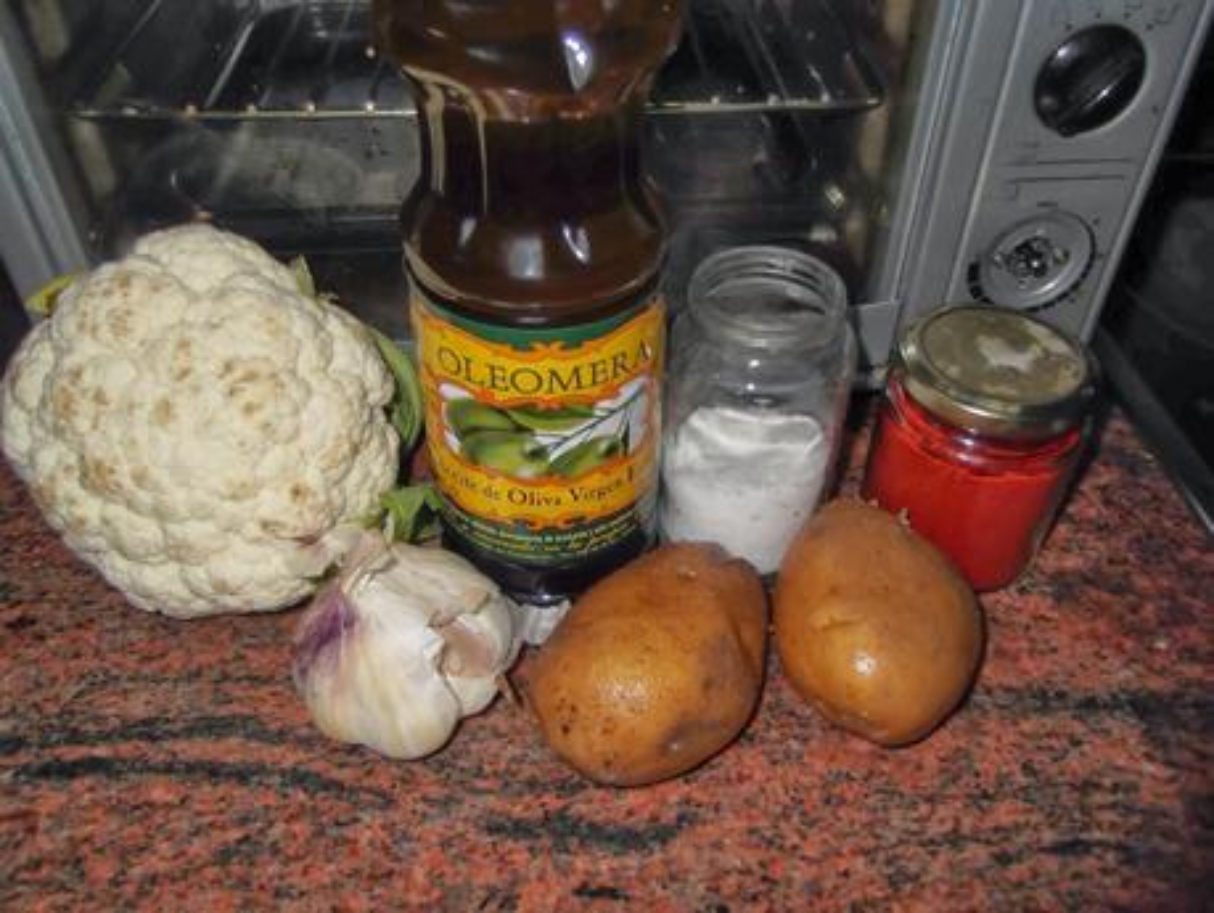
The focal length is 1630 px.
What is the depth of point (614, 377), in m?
0.489
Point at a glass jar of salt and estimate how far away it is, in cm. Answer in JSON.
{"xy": [755, 400], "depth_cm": 53.6}
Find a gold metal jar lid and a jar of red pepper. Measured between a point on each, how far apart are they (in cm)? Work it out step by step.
Gold metal jar lid: pixel (995, 371), depth ≈ 51.5 cm
Jar of red pepper: pixel (982, 435), depth ≈ 51.0 cm
Offset in the image plane ≈ 2.1 cm
Depth offset = 51.5 − 51.0 = 0.5 cm
Distance = √(offset in the image plane² + depth offset²) = √(2.1² + 0.5²) = 2.2 cm
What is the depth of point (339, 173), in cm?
59.9
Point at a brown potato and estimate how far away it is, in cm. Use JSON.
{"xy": [876, 625], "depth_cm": 48.3}
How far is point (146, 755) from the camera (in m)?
0.511
